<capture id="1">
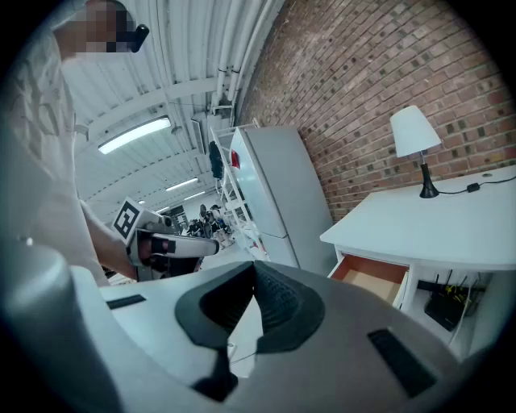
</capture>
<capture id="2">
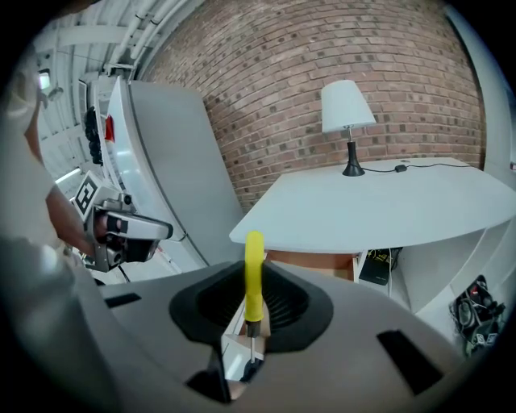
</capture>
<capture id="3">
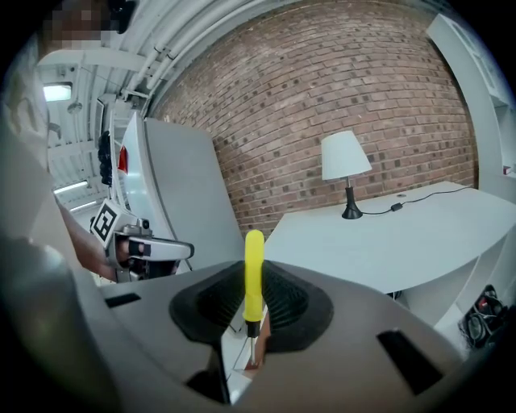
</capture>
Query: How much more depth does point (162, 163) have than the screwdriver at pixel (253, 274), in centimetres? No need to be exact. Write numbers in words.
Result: forty-one centimetres
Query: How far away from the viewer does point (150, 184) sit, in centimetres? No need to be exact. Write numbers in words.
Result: forty-four centimetres
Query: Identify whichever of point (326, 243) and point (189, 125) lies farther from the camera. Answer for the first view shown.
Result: point (189, 125)
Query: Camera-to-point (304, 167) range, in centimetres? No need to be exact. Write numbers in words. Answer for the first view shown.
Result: ninety-seven centimetres
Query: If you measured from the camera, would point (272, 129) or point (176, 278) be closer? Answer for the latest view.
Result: point (176, 278)
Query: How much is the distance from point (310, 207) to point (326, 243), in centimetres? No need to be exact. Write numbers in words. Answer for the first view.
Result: thirty-eight centimetres
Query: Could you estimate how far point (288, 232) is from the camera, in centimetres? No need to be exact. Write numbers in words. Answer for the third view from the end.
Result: eighty-five centimetres
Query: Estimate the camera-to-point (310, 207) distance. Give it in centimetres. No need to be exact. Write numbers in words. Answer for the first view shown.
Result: ninety-four centimetres
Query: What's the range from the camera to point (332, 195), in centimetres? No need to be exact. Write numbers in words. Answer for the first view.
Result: one hundred centimetres
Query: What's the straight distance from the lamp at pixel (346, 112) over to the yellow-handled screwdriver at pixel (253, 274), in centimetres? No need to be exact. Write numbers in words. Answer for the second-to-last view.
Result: fifty-two centimetres
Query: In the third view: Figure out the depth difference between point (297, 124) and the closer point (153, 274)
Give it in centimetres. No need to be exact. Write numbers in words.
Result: forty-nine centimetres
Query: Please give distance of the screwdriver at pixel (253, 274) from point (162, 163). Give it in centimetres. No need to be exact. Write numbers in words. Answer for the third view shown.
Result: sixty-eight centimetres
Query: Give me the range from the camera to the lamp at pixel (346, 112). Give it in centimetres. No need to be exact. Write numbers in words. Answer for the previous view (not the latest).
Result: thirty centimetres
